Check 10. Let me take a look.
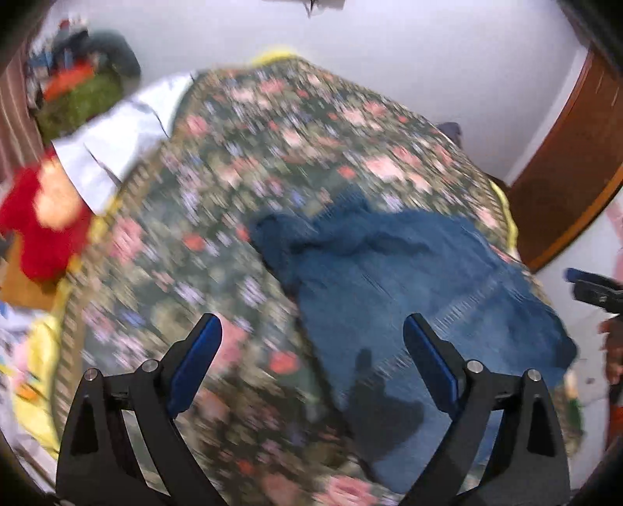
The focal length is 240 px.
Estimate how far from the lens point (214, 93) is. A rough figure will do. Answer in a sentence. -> In this image, the depth of point (214, 93) is roughly 415 mm.
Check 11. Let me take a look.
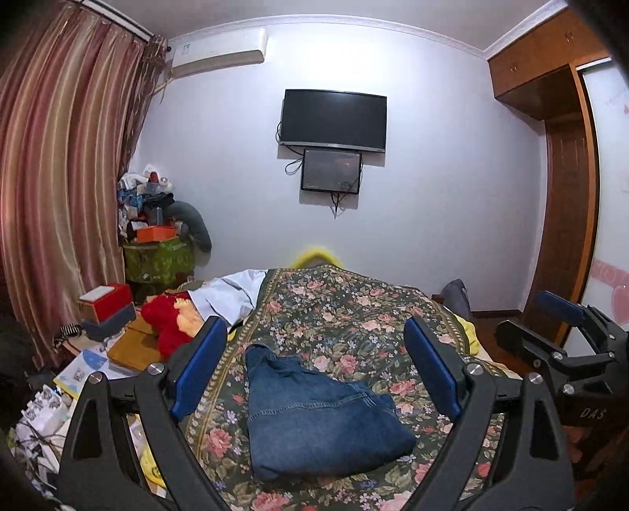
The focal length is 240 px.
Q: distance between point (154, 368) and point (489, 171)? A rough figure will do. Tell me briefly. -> Straight-line distance, point (154, 368) to point (489, 171): 2274 mm.
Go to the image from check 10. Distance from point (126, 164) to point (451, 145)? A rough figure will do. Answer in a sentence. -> The distance separating point (451, 145) and point (126, 164) is roughly 721 mm.
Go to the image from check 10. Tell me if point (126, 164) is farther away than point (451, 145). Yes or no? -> No
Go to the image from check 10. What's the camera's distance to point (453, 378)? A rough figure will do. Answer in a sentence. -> The estimated depth of point (453, 378) from the camera is 63 mm.
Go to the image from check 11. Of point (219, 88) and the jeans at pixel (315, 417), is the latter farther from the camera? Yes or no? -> No
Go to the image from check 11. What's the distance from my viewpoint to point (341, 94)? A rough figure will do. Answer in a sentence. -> Seen from the camera, point (341, 94) lies at a depth of 1470 mm.
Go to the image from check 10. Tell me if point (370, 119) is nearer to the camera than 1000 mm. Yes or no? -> Yes
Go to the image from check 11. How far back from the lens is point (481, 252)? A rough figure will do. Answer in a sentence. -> The image puts point (481, 252) at a depth of 1730 mm.
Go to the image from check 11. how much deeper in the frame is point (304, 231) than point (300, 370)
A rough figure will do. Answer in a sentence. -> Seen from the camera, point (304, 231) lies further off than point (300, 370) by about 1311 mm.
